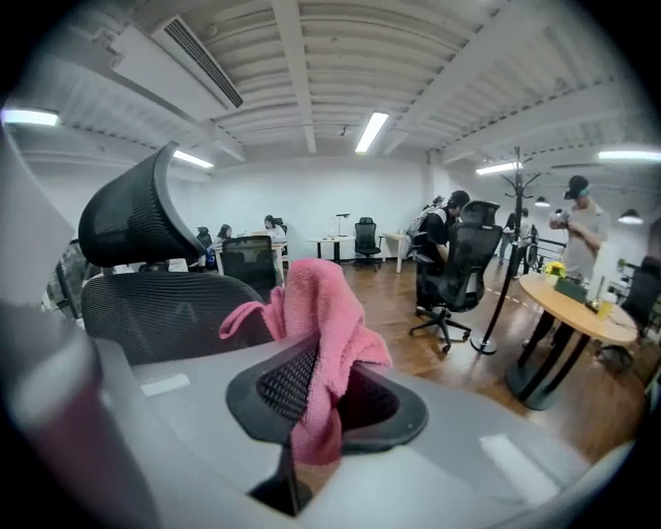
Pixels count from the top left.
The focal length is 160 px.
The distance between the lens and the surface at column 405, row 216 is 3.49 m.
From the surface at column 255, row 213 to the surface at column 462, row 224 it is 3.77 m.
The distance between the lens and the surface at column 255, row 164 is 3.09 m.
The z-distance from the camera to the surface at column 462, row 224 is 0.85 m.
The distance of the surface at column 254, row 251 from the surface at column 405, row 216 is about 3.43 m.
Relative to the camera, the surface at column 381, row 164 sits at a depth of 3.17 m.
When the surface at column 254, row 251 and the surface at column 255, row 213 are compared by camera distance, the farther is the surface at column 255, row 213.
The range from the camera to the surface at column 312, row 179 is 3.24 m.
